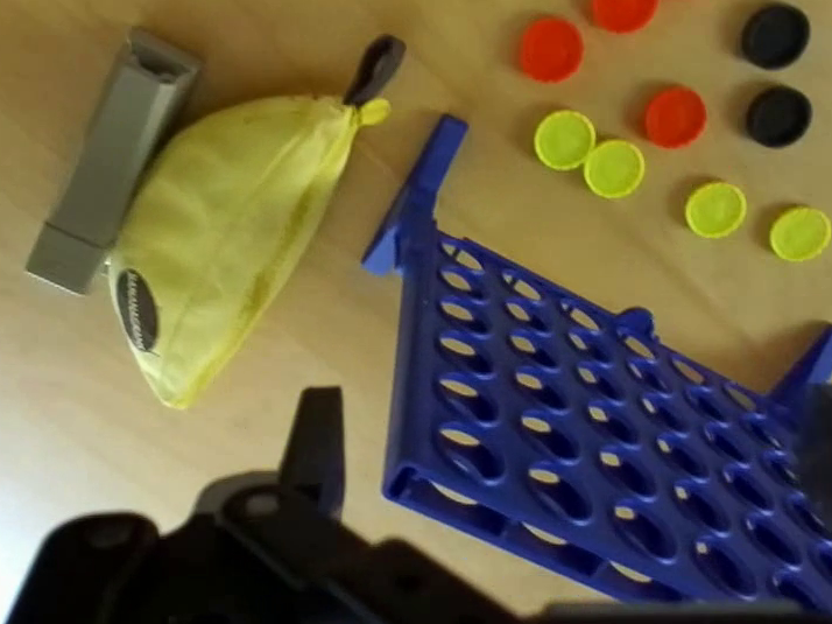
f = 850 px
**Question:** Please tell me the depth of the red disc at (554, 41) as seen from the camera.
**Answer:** 436 mm

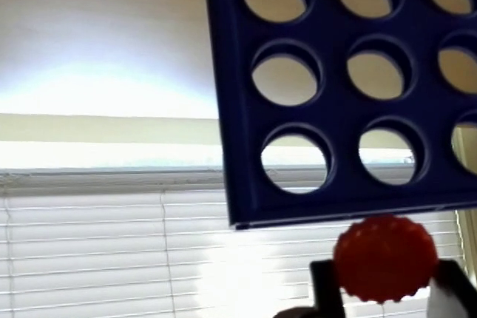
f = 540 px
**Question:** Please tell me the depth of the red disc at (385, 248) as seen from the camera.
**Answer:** 155 mm

